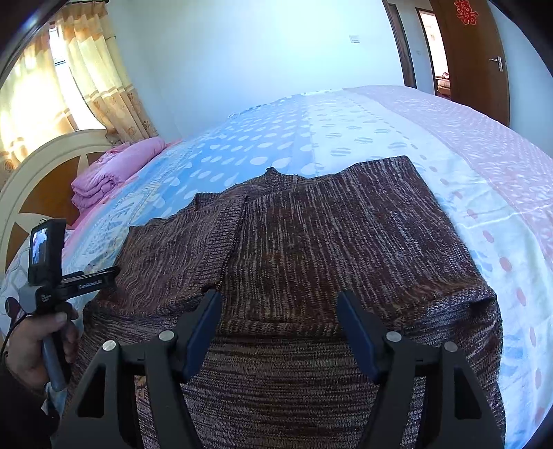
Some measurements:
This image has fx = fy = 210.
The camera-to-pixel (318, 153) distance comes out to 29.7cm.
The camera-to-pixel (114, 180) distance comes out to 76.4cm.
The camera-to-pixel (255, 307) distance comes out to 13.5cm.
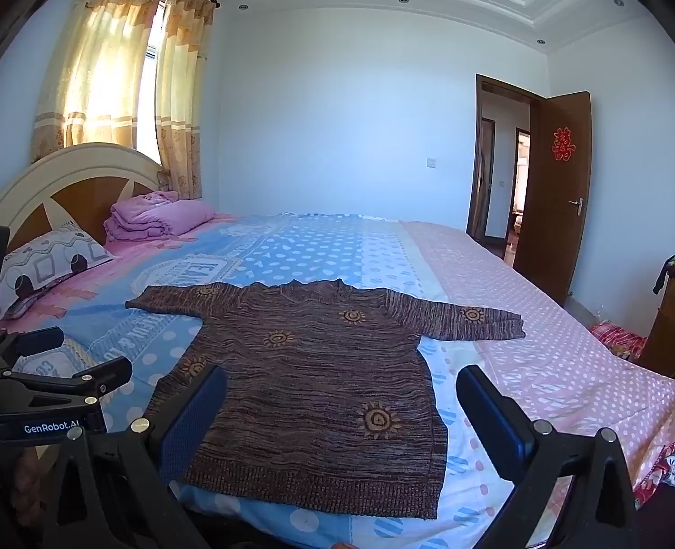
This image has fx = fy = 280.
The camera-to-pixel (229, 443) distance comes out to 23.8cm.
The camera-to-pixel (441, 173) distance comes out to 234.5cm.
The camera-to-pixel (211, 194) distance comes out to 239.4cm.
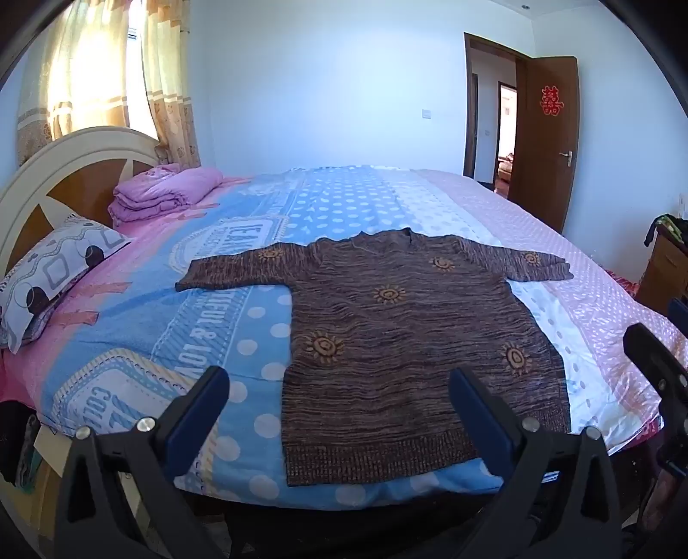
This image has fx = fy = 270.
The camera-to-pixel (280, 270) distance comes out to 50.2cm.
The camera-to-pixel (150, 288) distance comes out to 46.1cm.
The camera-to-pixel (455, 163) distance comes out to 221.7cm.
